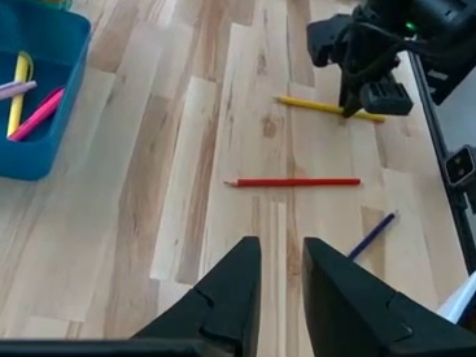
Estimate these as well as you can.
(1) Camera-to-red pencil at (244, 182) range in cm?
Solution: 47 cm
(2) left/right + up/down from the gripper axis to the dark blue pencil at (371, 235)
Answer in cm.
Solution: Right 13 cm / down 16 cm
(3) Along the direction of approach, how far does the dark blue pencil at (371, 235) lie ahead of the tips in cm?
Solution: 34 cm
